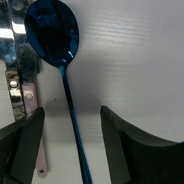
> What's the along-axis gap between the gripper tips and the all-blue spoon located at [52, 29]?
3.4 cm
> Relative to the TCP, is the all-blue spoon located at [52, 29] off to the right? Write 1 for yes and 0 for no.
0
